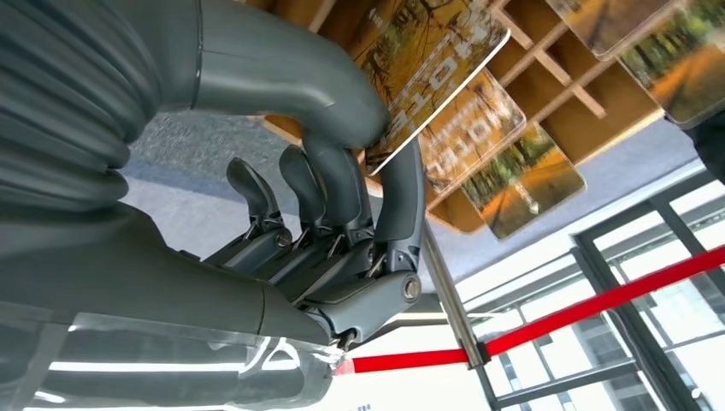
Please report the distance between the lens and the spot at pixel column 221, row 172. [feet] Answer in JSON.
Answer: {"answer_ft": 4.6}
